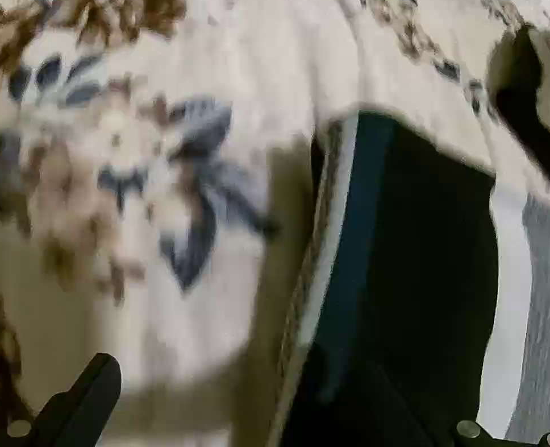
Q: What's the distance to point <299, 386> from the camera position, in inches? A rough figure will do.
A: 4 inches
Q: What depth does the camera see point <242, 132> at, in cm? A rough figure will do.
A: 20 centimeters
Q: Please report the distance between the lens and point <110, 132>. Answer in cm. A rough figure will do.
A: 18 centimeters
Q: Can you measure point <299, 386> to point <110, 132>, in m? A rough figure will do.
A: 0.16 meters
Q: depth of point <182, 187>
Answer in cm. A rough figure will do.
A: 18 centimeters
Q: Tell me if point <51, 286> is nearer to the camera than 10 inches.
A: Yes
